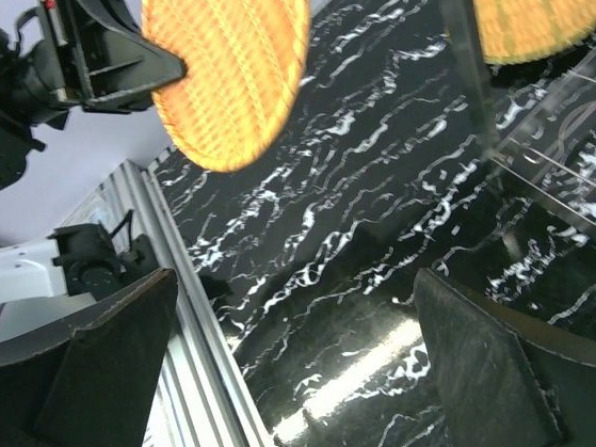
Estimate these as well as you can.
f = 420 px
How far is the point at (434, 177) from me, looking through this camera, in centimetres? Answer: 46.7 cm
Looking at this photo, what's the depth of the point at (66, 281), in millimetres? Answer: 498 mm
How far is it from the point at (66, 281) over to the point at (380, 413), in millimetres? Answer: 387 mm
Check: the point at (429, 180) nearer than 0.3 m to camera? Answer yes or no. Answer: No
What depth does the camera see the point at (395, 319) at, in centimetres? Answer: 42.4 cm
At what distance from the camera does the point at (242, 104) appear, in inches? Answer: 10.7 in
